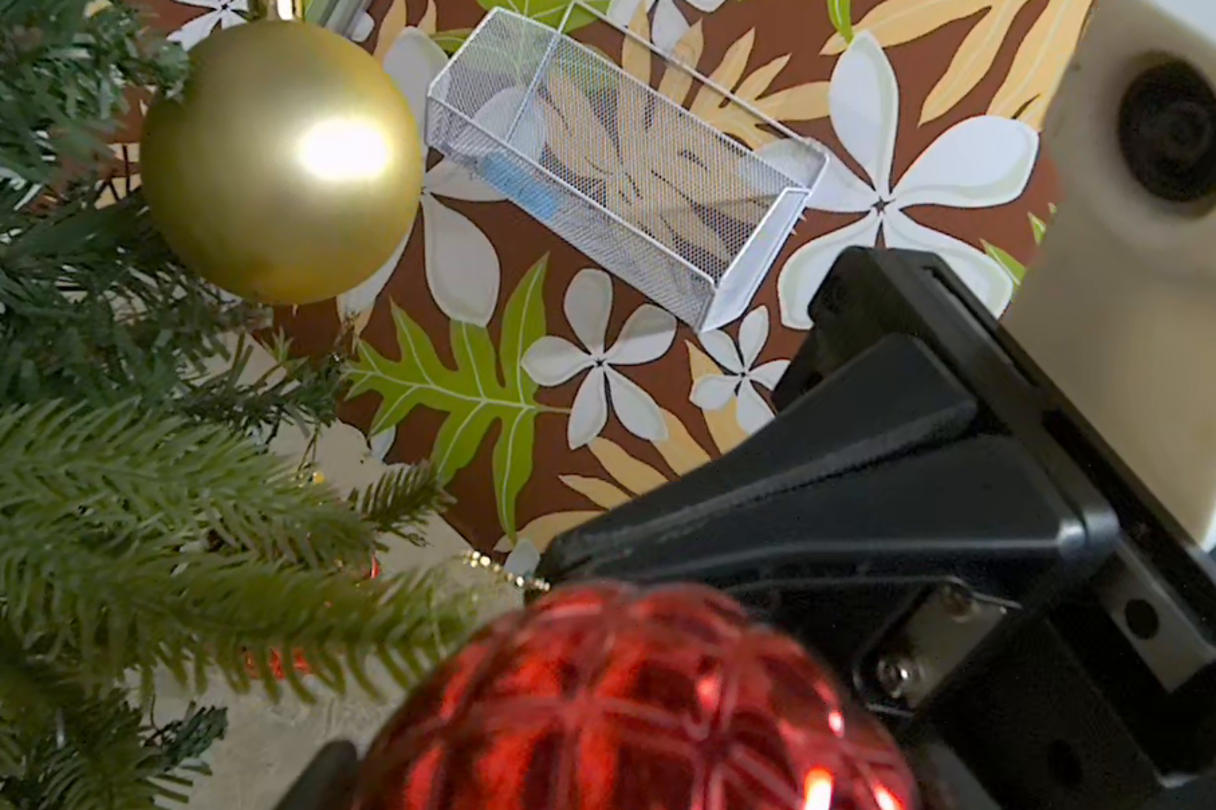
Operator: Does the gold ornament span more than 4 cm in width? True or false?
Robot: True
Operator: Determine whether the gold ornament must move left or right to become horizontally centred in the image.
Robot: Right
